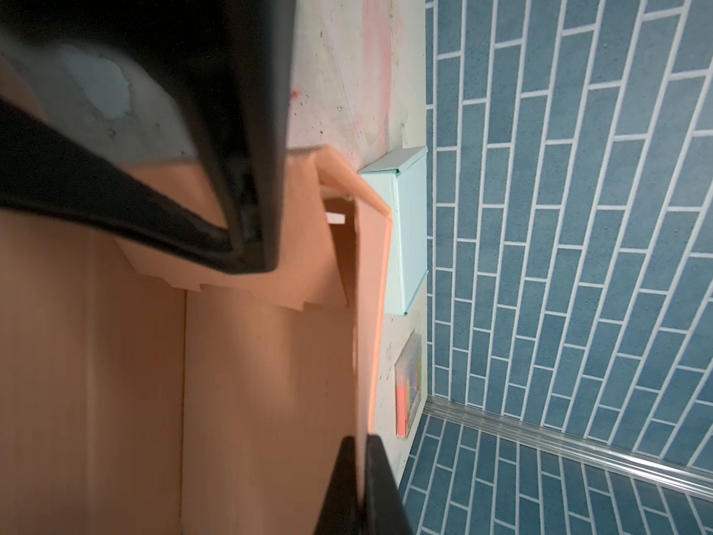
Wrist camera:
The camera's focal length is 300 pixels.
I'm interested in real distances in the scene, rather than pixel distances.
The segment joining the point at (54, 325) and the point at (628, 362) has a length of 76.5 cm.
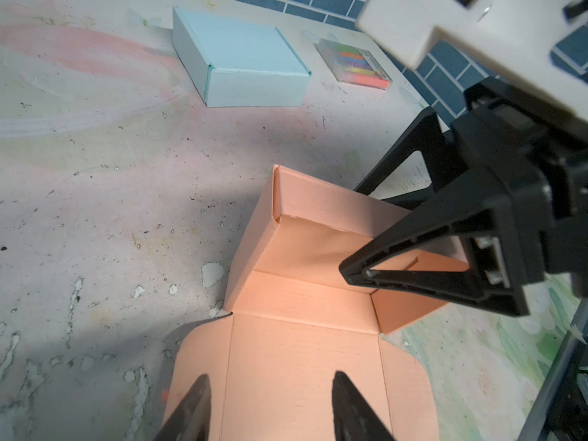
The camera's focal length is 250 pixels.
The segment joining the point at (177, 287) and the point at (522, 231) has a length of 19.4 cm.
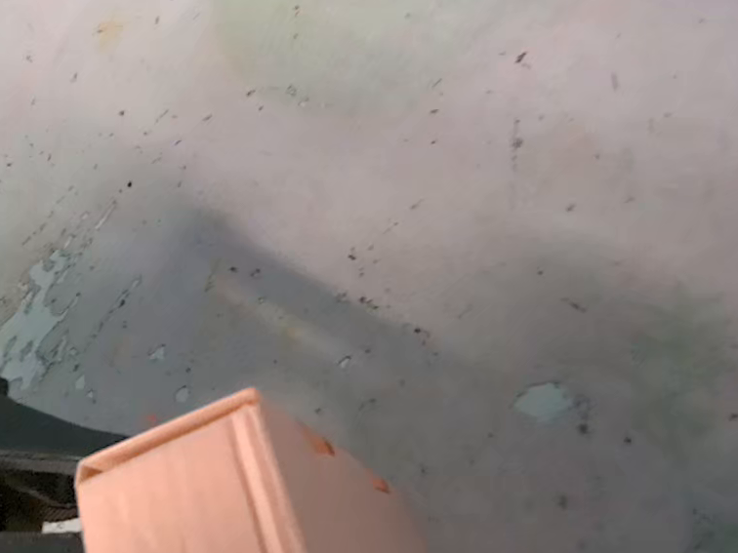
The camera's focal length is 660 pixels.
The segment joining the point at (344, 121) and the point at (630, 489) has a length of 14.8 cm.
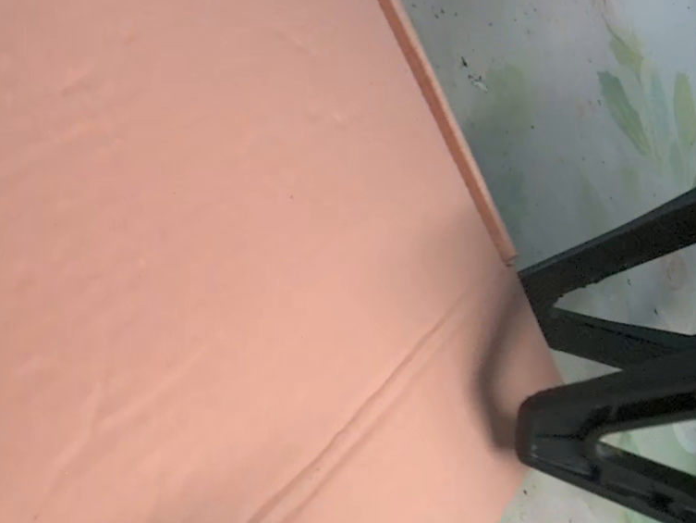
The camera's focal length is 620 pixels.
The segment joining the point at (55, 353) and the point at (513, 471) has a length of 11.3 cm.
